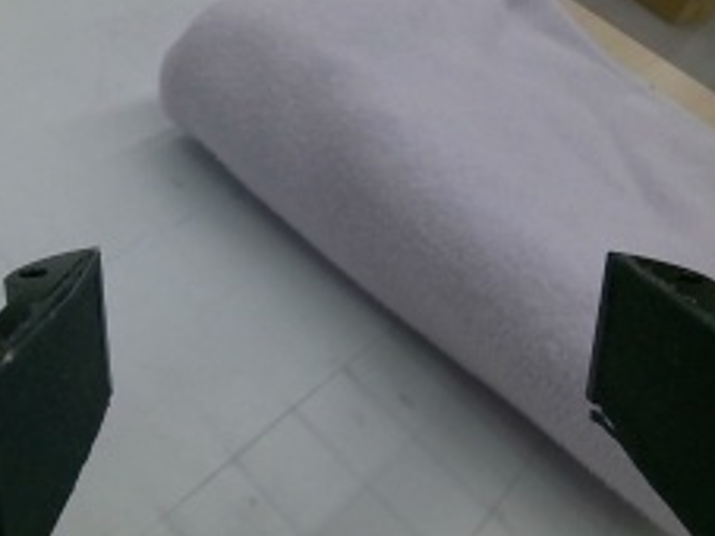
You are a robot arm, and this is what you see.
Operator: Which has more distance from the camera: the towel at pixel (x=496, y=197) or point (x=303, y=250)?
Robot: point (x=303, y=250)
Operator: what is distance of point (x=51, y=427) to the camera
Robot: about 2.9 inches
Operator: What's the distance between the towel at pixel (x=496, y=197) and point (x=64, y=493)?
Robot: about 4.8 inches
Operator: Compute the depth of point (x=64, y=493) in camera coordinates.
Robot: about 3.1 inches
Operator: Tell me which of point (x=675, y=33) and point (x=398, y=36) is more distant from the lens.
Robot: point (x=675, y=33)
Operator: How far apart are point (x=341, y=149) and point (x=51, y=427) in real space, point to point?
Robot: about 4.4 inches
Operator: How far off is point (x=1, y=55) from point (x=303, y=250)?
Robot: about 4.5 inches
Operator: distance from camera to point (x=1, y=55)?
Robot: about 7.9 inches
